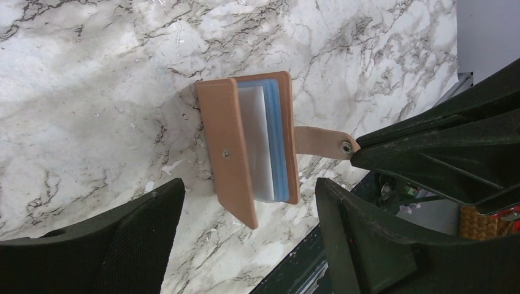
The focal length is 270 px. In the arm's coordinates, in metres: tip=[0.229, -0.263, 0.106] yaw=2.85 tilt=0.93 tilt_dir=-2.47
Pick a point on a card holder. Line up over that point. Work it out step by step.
Card holder: at (308, 140)
Spot straight below the gripper: (183, 157)
Offset right in the picture ≈ 0.052 m
Offset up in the picture ≈ 0.020 m
Picture right, in the arm's axes = (cos(yaw), sin(yaw)) = (cos(2.85), sin(2.85)) = (-0.958, 0.287)
Picture up, in the arm's axes = (-sin(yaw), cos(yaw)) = (-0.287, -0.958)
Move = offset right × picture right + offset up × picture up = 0.052 × (-0.958, 0.287) + 0.020 × (-0.287, -0.958) = (-0.056, -0.004) m
New position = tip + move = (0.229, -0.263) + (-0.056, -0.004) = (0.173, -0.267) m
Length of the move = √((-0.056)² + (-0.004)²) = 0.056 m
Lined up before moving (within 0.02 m)? 0.056 ≥ 0.02, so no
